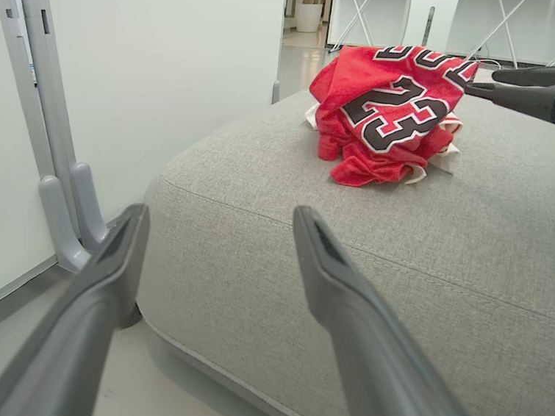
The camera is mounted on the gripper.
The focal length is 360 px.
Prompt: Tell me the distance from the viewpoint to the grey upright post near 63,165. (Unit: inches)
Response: 23.2 in

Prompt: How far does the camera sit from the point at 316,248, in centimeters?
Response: 9.2 cm

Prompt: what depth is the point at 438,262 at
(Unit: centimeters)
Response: 31.9 cm

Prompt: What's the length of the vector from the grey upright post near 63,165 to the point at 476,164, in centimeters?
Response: 61.6 cm

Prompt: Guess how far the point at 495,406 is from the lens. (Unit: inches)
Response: 11.8 in

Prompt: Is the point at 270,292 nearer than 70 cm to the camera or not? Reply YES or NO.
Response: YES

